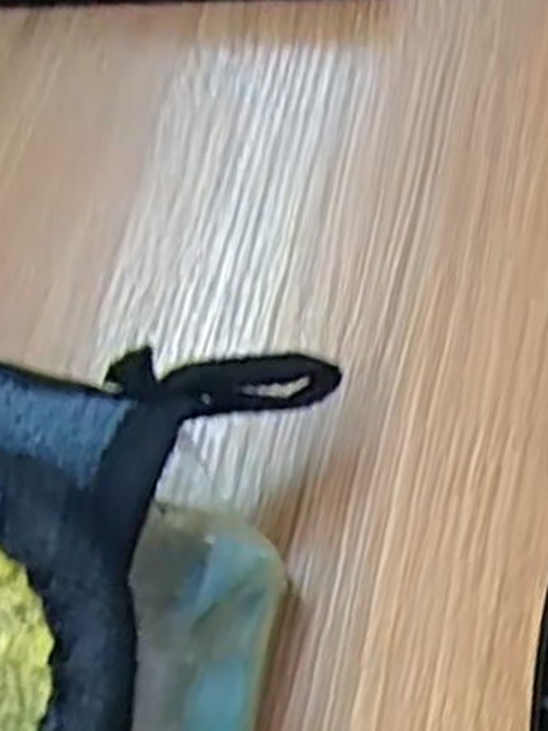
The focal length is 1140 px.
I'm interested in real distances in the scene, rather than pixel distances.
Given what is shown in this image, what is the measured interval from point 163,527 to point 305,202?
91 mm

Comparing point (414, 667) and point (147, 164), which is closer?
point (414, 667)

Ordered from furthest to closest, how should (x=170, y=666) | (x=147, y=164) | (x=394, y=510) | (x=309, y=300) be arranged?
(x=147, y=164) → (x=309, y=300) → (x=394, y=510) → (x=170, y=666)

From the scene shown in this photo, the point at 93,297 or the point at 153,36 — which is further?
the point at 153,36

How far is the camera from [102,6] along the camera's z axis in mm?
288

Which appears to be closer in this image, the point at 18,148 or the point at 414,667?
the point at 414,667

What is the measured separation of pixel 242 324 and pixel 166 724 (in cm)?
8.7

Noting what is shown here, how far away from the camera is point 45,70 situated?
28.1 centimetres

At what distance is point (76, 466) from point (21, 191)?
10.8 centimetres

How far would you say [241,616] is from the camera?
191mm

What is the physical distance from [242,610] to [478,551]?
45mm

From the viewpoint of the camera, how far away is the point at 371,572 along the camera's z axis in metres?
0.204

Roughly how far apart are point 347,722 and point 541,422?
0.068 meters

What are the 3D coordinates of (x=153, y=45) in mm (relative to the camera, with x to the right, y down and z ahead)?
(-28, -76, 281)

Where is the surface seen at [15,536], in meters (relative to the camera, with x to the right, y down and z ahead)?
(-0.034, 0.023, 0.153)

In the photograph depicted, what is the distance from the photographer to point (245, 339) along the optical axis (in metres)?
0.235

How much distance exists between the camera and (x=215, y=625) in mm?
189

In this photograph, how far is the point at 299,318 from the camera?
0.774 feet

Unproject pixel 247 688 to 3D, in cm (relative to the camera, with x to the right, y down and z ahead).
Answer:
(-0.5, 5.4, 18.8)

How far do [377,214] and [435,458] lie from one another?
0.202 feet

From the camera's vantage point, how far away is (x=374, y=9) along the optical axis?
0.279m

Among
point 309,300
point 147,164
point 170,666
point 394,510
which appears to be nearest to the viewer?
point 170,666

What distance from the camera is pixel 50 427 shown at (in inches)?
7.09
